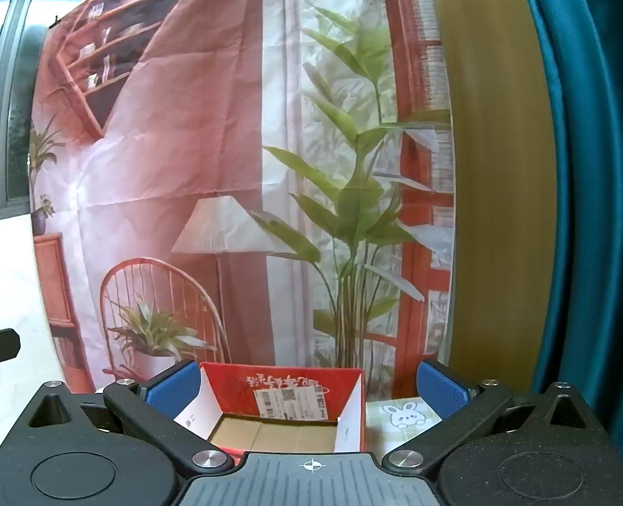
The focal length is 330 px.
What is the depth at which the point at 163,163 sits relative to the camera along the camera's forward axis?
0.755 m

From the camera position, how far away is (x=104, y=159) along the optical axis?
789mm

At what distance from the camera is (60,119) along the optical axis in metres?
0.800

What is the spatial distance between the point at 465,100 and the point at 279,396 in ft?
2.496

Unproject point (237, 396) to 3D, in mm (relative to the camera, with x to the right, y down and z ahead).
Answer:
(-155, 295, 634)

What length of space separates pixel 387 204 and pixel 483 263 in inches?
10.50

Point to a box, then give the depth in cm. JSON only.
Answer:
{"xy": [279, 399], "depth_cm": 61.8}

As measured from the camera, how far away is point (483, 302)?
72.1cm

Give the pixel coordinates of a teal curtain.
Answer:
(601, 193)

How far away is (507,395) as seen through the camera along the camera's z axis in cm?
7.6

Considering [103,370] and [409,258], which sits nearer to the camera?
[409,258]

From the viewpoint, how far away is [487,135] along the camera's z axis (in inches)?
25.73

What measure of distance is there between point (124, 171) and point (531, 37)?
3.649ft

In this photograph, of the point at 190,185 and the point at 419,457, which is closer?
the point at 419,457

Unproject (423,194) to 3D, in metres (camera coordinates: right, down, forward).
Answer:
(0.238, -0.127, 0.680)

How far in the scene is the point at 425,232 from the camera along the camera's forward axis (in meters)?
0.694

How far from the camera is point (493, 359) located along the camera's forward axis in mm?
736

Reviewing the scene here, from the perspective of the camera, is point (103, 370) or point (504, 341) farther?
point (103, 370)

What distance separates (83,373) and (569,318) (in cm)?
148.3
